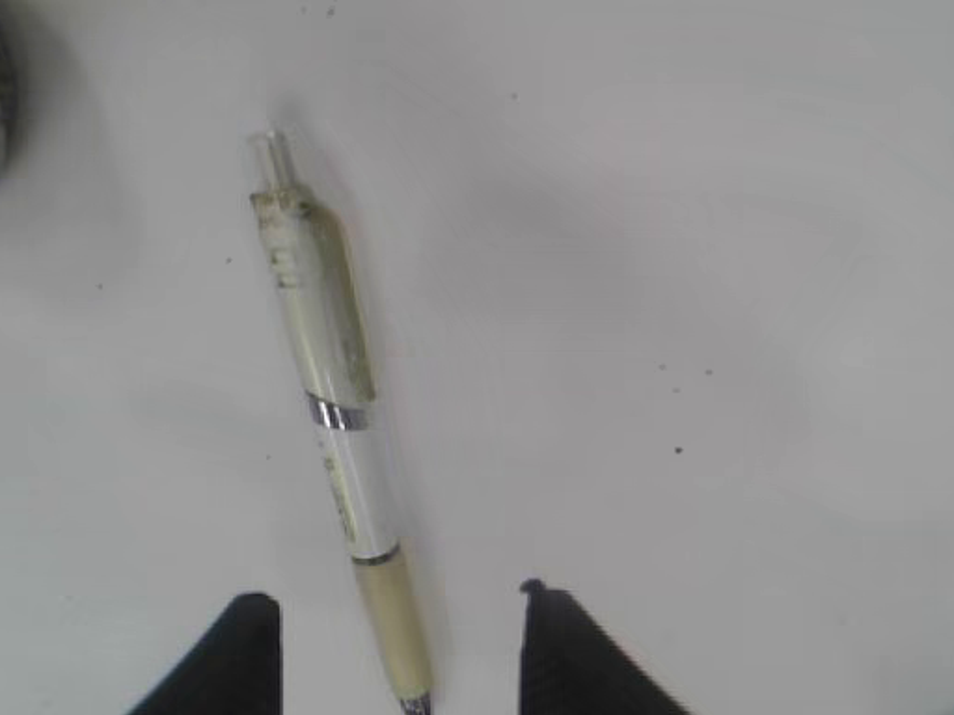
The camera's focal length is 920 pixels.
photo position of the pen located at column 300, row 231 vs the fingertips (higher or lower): Higher
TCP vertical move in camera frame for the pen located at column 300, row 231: Up
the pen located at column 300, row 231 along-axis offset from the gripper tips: 86 millimeters
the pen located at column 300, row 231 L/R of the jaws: Left
